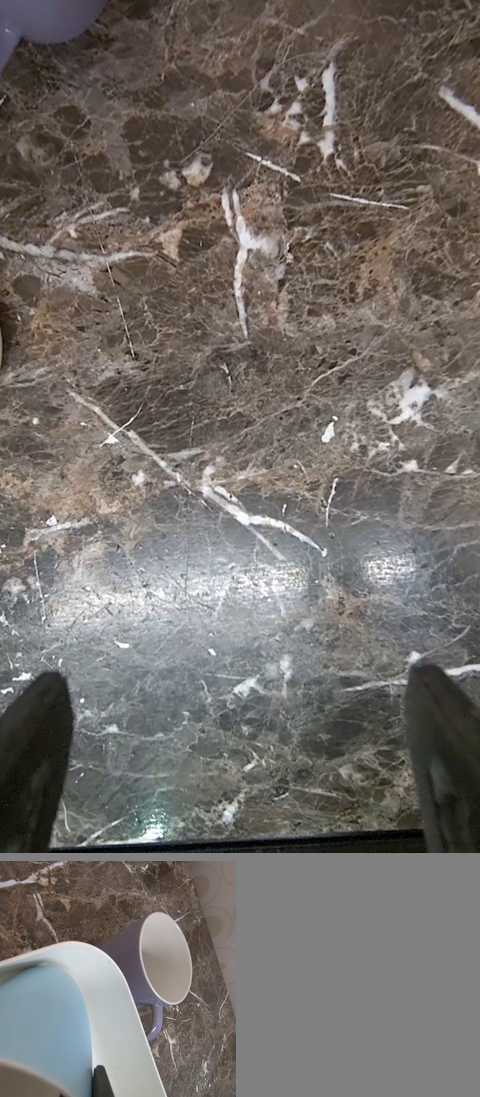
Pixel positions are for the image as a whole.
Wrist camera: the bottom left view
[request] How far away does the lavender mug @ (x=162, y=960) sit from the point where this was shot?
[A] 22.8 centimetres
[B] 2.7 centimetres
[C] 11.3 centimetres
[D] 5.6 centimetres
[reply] [A]
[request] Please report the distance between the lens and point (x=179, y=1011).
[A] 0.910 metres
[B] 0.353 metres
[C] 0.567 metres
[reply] [B]
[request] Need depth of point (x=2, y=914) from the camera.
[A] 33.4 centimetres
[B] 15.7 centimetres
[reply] [B]
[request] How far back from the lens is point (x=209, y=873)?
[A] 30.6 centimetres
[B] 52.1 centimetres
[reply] [B]
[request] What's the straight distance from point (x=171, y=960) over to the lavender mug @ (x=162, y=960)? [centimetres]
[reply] 1.1 centimetres
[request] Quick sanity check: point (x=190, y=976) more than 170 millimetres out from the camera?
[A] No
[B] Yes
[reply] [B]
